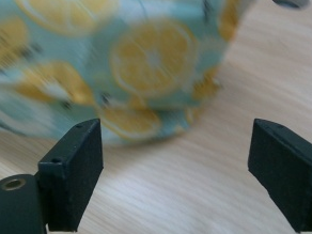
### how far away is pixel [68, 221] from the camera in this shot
7.0 cm

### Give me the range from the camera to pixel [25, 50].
13.8 cm

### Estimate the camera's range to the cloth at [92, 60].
13.8 cm

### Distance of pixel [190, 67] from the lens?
15.5 cm

